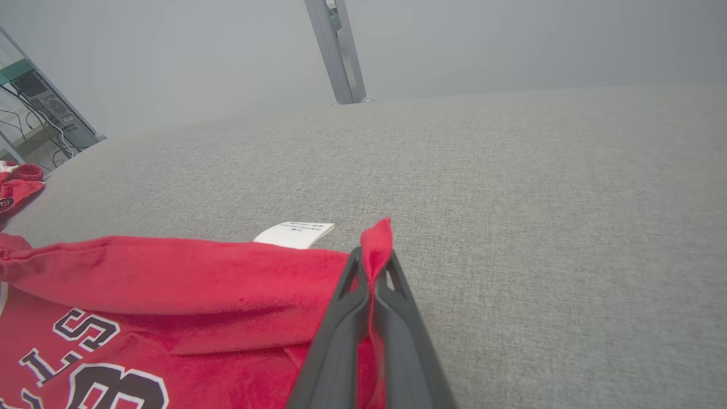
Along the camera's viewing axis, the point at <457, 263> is 16.7 cm out.
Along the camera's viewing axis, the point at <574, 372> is 12.1 cm out.
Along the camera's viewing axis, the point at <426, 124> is 28.5 cm out.
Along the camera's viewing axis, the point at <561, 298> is 14.2 cm out.
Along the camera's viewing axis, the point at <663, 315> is 12.5 cm out.
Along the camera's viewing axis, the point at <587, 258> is 15.2 cm out.
